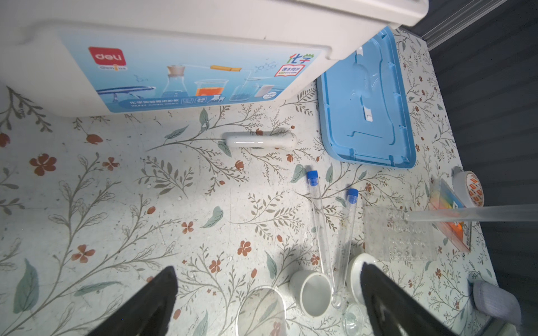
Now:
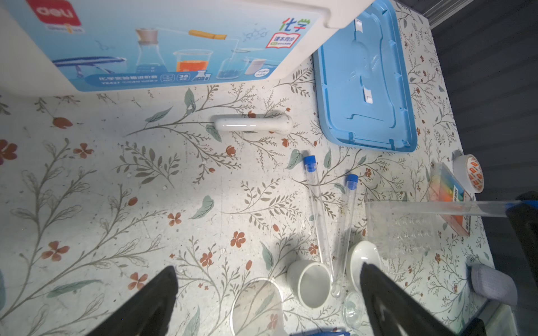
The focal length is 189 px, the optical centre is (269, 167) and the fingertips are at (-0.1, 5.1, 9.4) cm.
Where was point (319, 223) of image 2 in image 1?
[320, 235]
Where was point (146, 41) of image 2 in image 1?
[175, 74]
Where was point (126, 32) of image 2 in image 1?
[159, 68]
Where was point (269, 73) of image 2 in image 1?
[276, 95]
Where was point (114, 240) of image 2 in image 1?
[134, 245]
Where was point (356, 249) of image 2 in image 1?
[356, 261]
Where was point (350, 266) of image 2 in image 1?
[350, 278]
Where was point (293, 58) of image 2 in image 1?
[298, 83]
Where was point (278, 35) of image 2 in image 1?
[286, 67]
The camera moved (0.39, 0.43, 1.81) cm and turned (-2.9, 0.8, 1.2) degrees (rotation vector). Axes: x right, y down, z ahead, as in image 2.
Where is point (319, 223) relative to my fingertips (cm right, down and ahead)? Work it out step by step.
Same point in image 1: (320, 235)
Lens distortion: small
Without the rotation = (320, 235) rotated by (2.9, -0.8, -1.2) degrees = (318, 223)
Parallax in x = 318 - 319 = -1 px, too small to triangulate
Depth: about 25.4 cm
Right of the camera: about 6.7 cm
Down from the camera: about 6.9 cm
From the fingertips = (right, down, depth) - fingertips = (6.7, 6.9, 25.4) - (-0.1, 5.1, 9.4) = (6.8, 1.8, 16.0) cm
Would closing now pinch that exact spot? no
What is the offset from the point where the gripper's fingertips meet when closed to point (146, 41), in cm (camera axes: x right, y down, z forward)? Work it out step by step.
Same point in image 1: (175, 74)
Lens distortion: small
Without the rotation = (175, 74) rotated by (2.9, -0.8, -1.2) degrees = (167, 63)
Parallax in y = 63 - 41 = 22 px
Pixels from centre = 63 - 167 = -104 px
Depth = (focal length * move down - pixels from centre * move ahead) / parallax = (189 * 0.43 - (-104) * 1.81) / 22 = (81.27 - (-188.24)) / 22 = 269.51 / 22 = 12.3 cm
Right of the camera: about -8.0 cm
Down from the camera: about -7.8 cm
From the fingertips = (right, down, depth) - fingertips = (-8.0, -7.8, 12.3) - (-0.1, 5.1, 9.4) = (-7.9, -12.9, 2.9) cm
Would closing now pinch that exact spot? no
